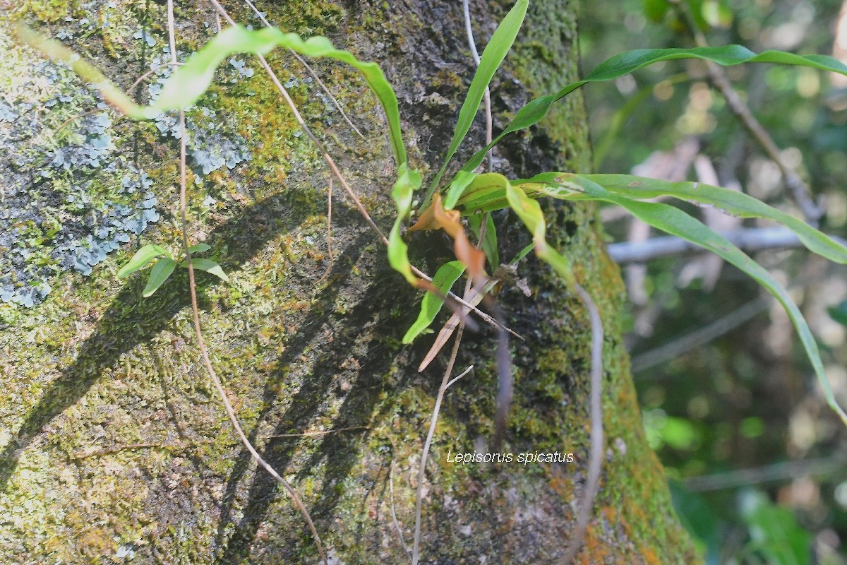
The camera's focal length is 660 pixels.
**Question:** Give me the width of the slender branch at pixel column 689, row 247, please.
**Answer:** 21 millimetres.

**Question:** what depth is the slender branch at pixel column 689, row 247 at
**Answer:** 598 millimetres.

